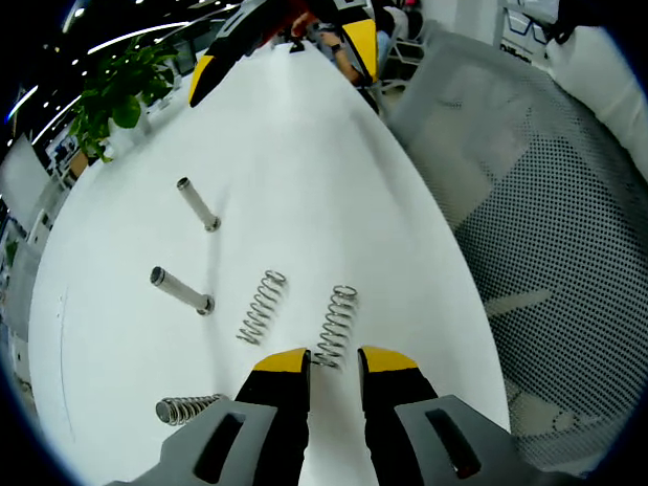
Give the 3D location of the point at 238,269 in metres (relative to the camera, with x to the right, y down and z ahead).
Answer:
(-0.069, 0.021, 0.168)

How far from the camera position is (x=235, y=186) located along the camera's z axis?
222mm

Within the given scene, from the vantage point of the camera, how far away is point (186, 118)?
0.394m

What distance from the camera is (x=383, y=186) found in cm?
19.9

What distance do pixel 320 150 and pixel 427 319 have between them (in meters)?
0.205

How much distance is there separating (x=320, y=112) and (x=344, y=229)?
0.224 m

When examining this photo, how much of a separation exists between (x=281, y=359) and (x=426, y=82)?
30.5 centimetres

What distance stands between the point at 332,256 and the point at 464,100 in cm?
21.7

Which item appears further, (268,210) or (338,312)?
(268,210)

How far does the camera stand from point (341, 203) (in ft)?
0.632

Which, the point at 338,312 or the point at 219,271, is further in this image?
the point at 219,271

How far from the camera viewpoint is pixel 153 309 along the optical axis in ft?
0.506

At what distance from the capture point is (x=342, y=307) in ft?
0.473

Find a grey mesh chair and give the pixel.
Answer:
[552, 230]

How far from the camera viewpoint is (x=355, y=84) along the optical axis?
2.536 feet

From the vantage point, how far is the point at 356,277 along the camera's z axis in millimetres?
155

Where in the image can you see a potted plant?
(117, 91)

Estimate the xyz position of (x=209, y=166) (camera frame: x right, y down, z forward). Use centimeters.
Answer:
(-15.1, -10.2, 25.4)

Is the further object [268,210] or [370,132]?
[370,132]
